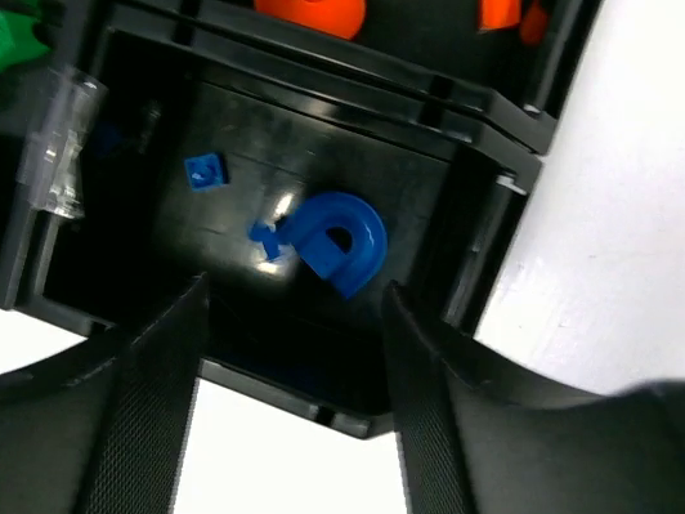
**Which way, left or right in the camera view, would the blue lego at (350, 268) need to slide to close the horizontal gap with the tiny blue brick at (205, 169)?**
Left

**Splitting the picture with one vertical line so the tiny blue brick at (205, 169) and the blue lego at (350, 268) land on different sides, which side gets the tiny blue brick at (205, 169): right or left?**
Left

